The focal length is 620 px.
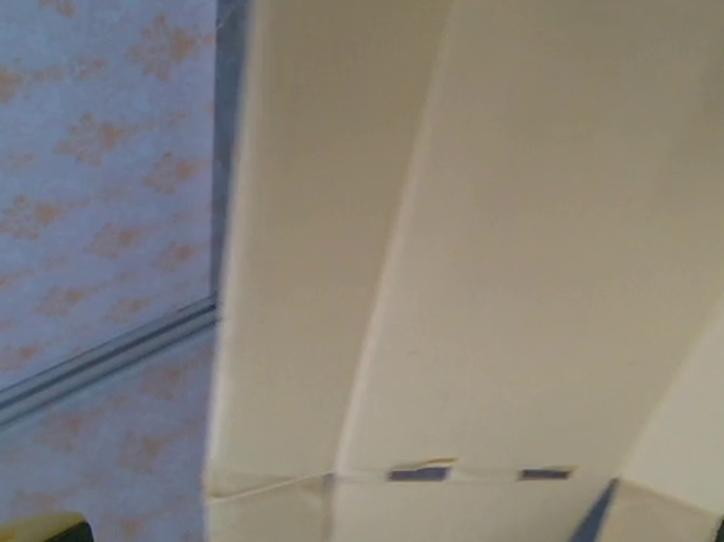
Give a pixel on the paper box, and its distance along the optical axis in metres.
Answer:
[519,248], 0.149 metres

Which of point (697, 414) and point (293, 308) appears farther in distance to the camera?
point (697, 414)

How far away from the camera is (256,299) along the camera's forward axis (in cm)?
13.9

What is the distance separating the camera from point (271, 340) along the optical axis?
0.479 feet

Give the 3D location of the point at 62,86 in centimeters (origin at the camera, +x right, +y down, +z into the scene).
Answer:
(-20.9, -12.8, 44.9)

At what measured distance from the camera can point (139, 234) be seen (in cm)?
63.6

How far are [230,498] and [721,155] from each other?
15.5 cm

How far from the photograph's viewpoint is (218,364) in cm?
14.7

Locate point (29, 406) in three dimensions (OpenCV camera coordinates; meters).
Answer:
(-0.380, 0.156, 0.717)

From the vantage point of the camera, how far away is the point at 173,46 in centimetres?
47.6

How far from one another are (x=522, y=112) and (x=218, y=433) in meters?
0.106

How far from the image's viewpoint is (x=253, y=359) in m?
0.147

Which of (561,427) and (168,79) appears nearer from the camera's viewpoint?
(561,427)

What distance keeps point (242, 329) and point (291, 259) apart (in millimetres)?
20

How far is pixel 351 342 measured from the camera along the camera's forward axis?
0.154 m

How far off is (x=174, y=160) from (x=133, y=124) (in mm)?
66

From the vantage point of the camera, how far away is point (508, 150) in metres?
0.135

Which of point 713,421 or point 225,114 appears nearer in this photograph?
point 713,421
